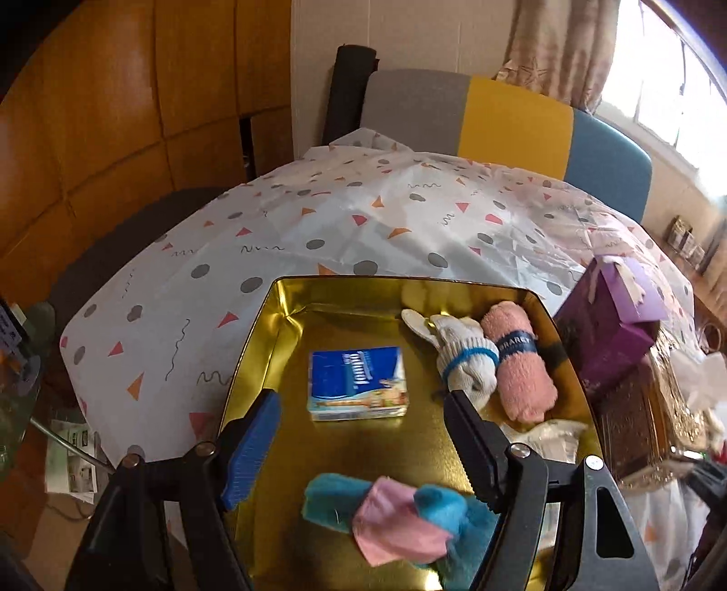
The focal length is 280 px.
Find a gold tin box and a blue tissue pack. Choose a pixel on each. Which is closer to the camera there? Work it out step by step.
Gold tin box: pixel (306, 314), depth ≈ 29.5 cm
Blue tissue pack: pixel (357, 382), depth ≈ 20.8 cm
Depths: 20.8 < 29.5
Closer: blue tissue pack
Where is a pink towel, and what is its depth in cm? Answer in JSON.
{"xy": [387, 526], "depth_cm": 12.3}
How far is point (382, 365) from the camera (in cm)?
21.7
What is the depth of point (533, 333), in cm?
25.5
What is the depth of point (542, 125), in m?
0.606
